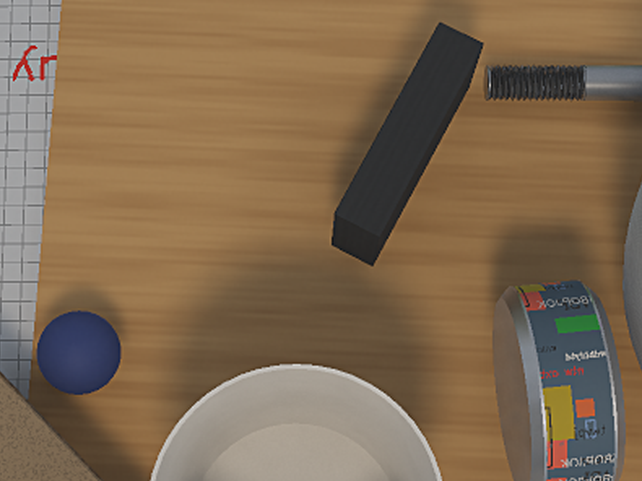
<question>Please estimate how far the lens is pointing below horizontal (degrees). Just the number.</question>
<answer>76</answer>
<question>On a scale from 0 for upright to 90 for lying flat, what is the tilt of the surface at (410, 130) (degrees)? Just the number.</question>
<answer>90</answer>
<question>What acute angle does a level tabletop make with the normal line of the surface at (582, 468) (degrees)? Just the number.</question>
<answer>39</answer>
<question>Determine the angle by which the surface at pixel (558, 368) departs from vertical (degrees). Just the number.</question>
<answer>85</answer>
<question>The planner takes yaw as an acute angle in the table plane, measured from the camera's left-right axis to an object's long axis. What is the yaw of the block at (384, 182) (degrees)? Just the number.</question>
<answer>62</answer>
